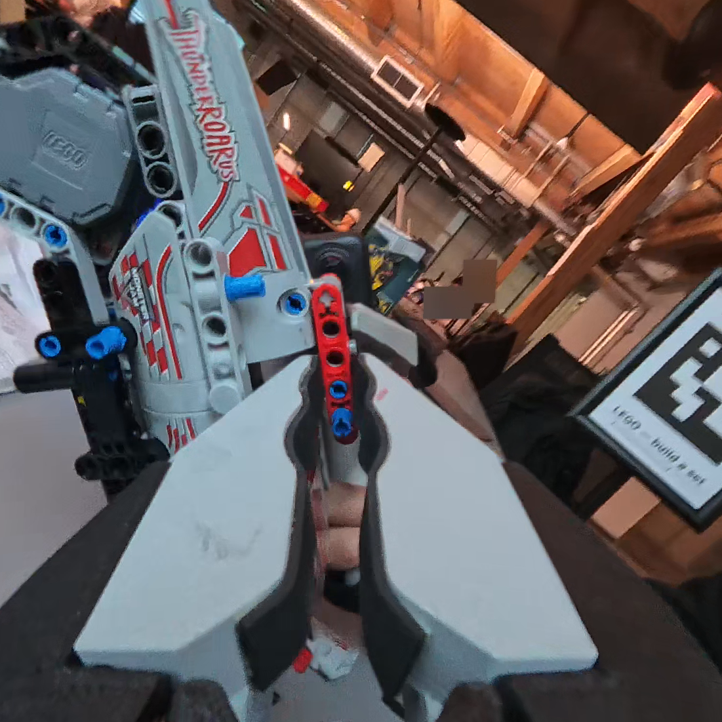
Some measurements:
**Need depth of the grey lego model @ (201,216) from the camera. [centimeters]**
13.1 centimeters.

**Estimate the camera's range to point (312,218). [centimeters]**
510.9 centimeters.

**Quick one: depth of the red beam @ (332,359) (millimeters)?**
139 millimeters.

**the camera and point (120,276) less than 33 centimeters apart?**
Yes.

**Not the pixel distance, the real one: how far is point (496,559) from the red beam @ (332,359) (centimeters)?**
7.5 centimeters.

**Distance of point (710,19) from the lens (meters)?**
3.327 meters.

